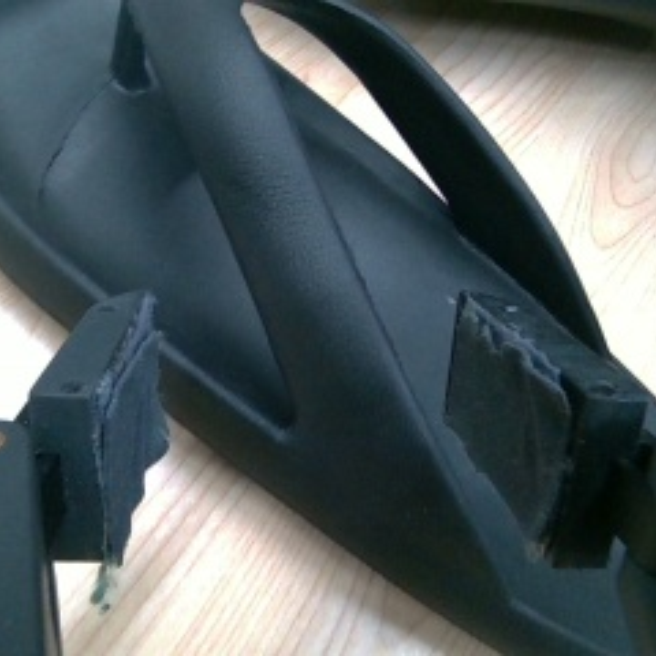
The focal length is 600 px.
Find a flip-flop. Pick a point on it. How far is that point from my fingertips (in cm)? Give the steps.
Where the fingertips would meet: pixel (299, 338), depth: about 11.2 cm
Flip-flop: pixel (146, 168), depth: about 17.1 cm
Forward = object depth - fingertip depth = 17.1 - 11.2 = 5.9 cm
Right of the fingertips: about -3.9 cm
Down from the fingertips: about -4.8 cm
Straight-line distance = sqrt(forward^2 + right^2 + down^2) = sqrt(5.9^2 + (-3.9)^2 + (-4.8)^2) = 8.5 cm
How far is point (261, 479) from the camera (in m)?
0.145
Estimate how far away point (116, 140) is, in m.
0.174
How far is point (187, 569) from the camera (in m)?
0.144
